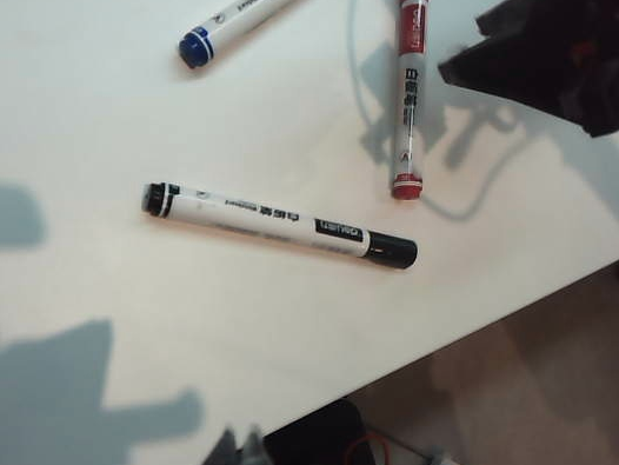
**If I tell you to grab whichever is farther right in the image, which do you take, the black marker seen at (167, 201) or the red-capped marker seen at (403, 155)?**
The red-capped marker.

**Looking at this photo, which side of the red-capped marker seen at (403, 155) holds the blue-capped white marker seen at (240, 17), right or left?**
Left.

**In top-left-origin pixel coordinates, would checking whether the y of the blue-capped white marker seen at (240, 17) is below the y of the red-capped marker seen at (403, 155) numerically return true?**
Yes.

